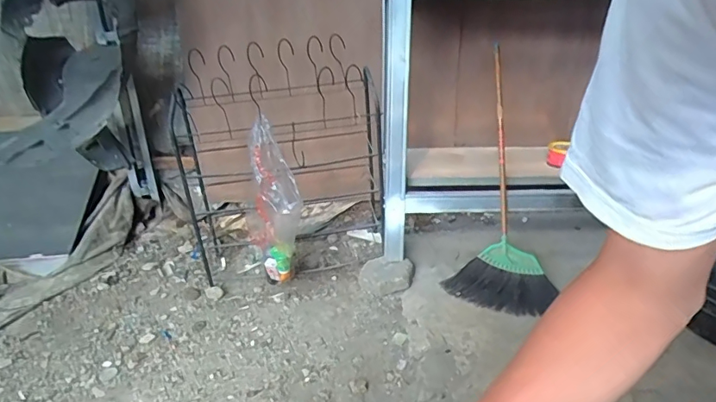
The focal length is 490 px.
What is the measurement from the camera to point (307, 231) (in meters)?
2.169

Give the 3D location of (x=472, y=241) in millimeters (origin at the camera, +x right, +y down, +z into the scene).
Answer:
(474, 170, 2048)

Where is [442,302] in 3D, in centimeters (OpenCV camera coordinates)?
(29.1, 34.7, 169.0)

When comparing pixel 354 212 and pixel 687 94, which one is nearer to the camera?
pixel 687 94

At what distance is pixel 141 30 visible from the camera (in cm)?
183.5

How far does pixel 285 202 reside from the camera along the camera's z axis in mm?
1498

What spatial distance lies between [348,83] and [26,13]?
1137 millimetres

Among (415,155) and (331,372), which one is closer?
(331,372)

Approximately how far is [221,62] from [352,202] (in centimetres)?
89.1

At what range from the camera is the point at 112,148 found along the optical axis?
78.30 inches

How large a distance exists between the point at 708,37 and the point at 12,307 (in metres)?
2.093

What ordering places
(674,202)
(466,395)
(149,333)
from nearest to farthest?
(674,202), (466,395), (149,333)

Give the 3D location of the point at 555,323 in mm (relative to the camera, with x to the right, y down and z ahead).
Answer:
(148, 91, 369)

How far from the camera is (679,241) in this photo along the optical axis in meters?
0.303

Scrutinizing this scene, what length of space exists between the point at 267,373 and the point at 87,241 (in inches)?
41.39

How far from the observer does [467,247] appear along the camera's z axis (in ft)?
6.615

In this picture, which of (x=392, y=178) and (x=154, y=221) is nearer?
(x=392, y=178)

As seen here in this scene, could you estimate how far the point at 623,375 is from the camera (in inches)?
13.51

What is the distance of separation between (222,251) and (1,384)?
0.856m

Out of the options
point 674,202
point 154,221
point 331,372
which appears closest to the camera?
point 674,202

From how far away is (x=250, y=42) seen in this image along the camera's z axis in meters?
1.673

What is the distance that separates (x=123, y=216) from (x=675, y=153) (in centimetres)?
220.5

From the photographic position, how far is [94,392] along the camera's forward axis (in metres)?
1.462
